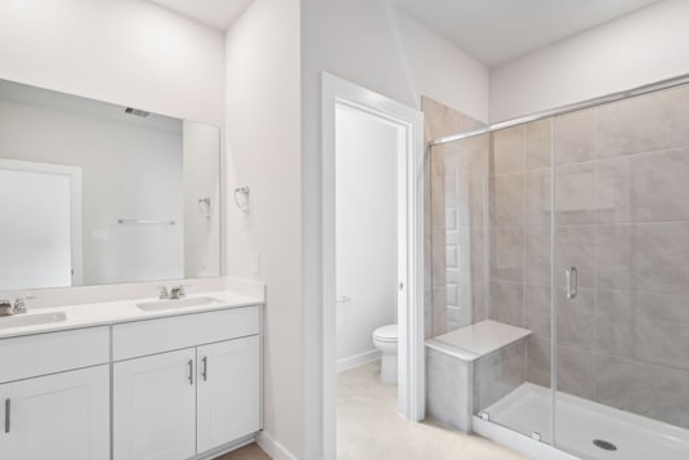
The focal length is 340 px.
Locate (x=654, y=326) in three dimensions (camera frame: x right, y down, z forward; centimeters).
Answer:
(194, 61, 227)

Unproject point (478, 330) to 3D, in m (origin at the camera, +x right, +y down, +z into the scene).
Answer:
(0.98, 0.75, 2.57)

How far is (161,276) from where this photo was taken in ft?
7.04

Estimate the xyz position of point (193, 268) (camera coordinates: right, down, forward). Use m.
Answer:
(-1.05, 0.27, 2.28)

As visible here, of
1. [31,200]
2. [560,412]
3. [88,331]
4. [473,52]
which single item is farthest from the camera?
[473,52]

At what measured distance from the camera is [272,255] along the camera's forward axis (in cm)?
192

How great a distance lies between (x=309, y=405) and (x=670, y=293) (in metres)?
2.28

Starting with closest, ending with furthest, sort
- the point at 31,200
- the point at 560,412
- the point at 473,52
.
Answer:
1. the point at 31,200
2. the point at 560,412
3. the point at 473,52

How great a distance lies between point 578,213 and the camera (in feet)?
7.96

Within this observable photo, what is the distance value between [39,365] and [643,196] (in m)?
3.34

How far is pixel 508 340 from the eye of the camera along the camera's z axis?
8.36 feet

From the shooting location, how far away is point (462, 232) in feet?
8.61

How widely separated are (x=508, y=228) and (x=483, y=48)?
1463 mm

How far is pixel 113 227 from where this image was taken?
2.00m

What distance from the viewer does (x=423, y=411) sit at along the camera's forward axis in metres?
2.37

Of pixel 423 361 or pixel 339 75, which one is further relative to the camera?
pixel 423 361

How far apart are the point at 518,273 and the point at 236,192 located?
7.04 feet

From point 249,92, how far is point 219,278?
1275 millimetres

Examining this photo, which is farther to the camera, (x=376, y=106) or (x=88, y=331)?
(x=376, y=106)

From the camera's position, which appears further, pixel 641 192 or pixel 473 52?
pixel 473 52

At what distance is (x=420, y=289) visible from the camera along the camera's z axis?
7.75 ft

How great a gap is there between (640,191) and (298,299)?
2232 mm

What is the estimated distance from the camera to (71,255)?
5.99 feet
